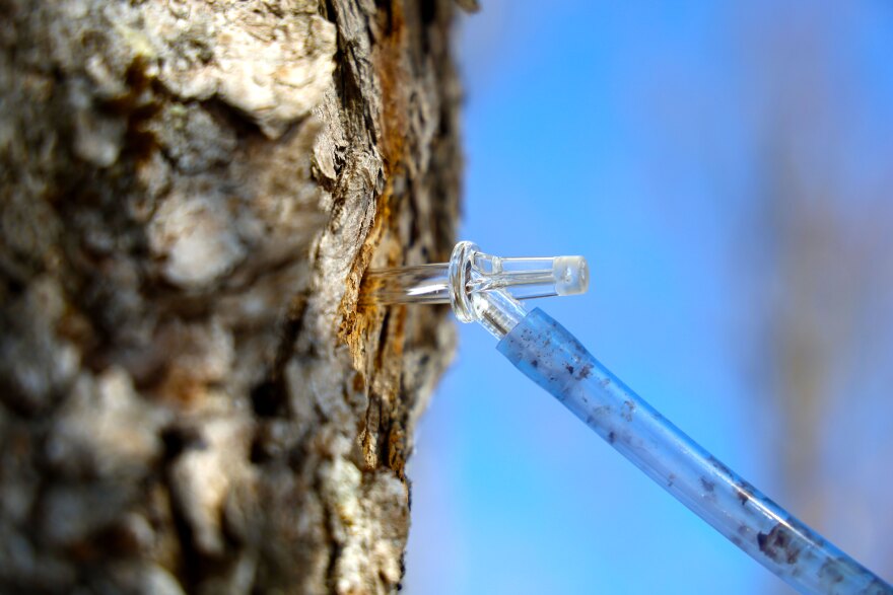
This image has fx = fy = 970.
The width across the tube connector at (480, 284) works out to 1.8 centimeters.
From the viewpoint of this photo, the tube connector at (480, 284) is 20.4 centimeters away.
